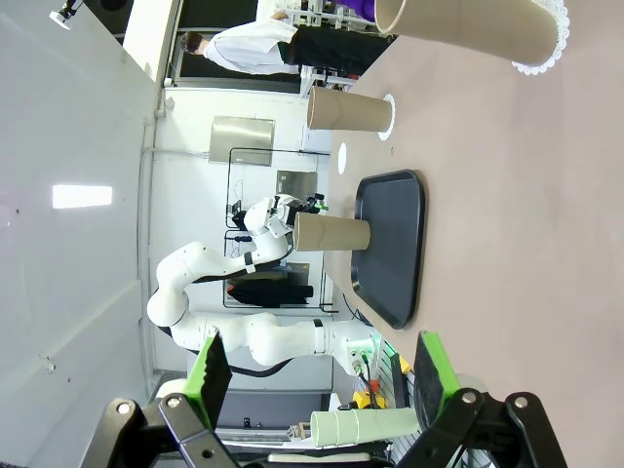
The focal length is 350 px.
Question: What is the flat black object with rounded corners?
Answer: It is a serving tray.

Question: depth from camera for pixel <331, 49>
Reply in plain English.
Answer: About 2.22m.

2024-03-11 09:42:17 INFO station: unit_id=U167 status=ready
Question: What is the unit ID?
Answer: U167

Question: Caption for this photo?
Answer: A sideways view of a white robot arm working at a table with paper cups.

Question: how far between the bare coaster seen at <342, 155> and pixel <25, 245>
Reply in plain English.
Answer: ~2.12m

Question: What's the depth to the bare coaster seen at <342, 155>? Reply in plain English.
Answer: Its depth is about 1.03m.

Question: i need the depth for pixel <296, 270>
Reply in plain English.
Answer: Somewhere near 4.37m.

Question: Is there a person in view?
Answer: Yes, a person is standing in the background.

